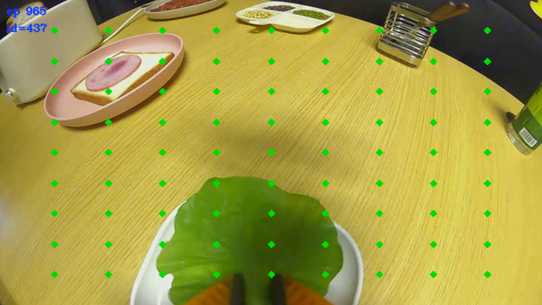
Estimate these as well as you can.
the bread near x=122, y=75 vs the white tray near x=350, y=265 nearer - The white tray
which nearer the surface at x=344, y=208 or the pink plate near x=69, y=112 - The surface at x=344, y=208
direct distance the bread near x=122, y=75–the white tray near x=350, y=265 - 31.9 centimeters
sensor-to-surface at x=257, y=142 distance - 22.7 centimeters
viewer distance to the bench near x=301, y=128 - 23.7 centimeters
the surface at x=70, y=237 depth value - 16.0 centimeters
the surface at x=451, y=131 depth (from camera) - 23.5 centimeters
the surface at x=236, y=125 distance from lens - 24.1 centimeters
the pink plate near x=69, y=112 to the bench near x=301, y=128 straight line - 29.0 centimeters
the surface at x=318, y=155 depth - 21.7 centimeters
